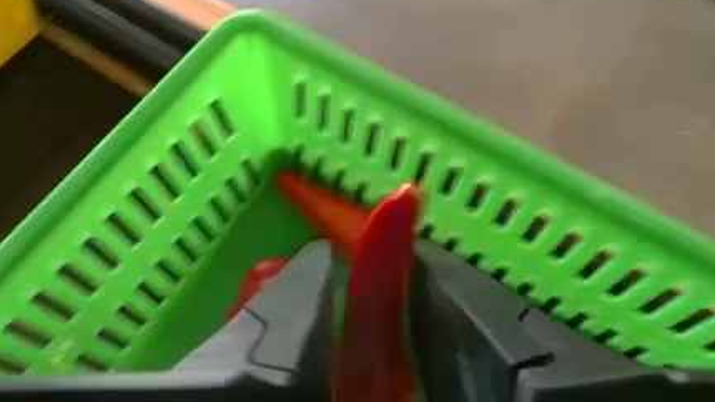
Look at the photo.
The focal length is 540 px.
Question: what's the side-to-side gap from the fingers to the green basket located at (118, 253)
Answer: 2.3 inches to the left

Question: Tell me the along-axis distance from the gripper's tips to the green basket located at (118, 253).
Answer: 0.5 inches

